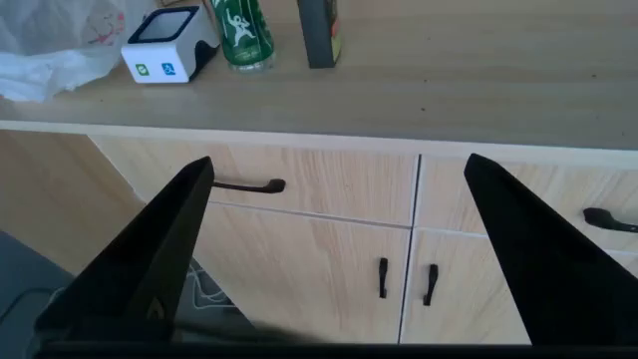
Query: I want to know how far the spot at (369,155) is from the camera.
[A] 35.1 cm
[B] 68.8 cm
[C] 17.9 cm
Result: [A]
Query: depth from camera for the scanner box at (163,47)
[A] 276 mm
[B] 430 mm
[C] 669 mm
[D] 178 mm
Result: [B]
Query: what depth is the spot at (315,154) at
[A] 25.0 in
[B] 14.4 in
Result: [B]
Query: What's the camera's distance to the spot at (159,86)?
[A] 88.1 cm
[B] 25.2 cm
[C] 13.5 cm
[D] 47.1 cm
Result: [D]
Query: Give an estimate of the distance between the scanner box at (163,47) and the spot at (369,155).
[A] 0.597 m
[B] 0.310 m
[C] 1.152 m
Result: [B]
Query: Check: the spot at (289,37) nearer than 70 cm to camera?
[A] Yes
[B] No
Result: [A]
